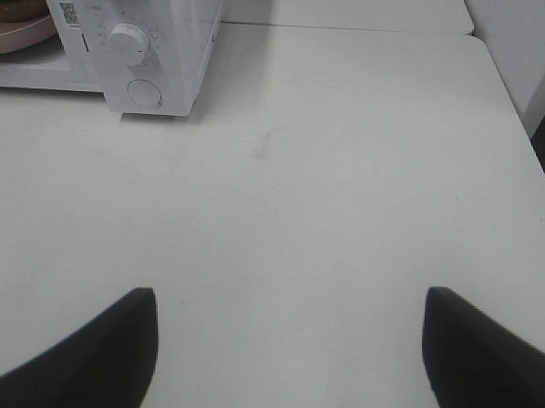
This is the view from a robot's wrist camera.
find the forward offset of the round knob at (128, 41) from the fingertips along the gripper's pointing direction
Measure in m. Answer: 0.364 m
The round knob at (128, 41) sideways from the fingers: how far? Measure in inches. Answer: left: 5.8 in
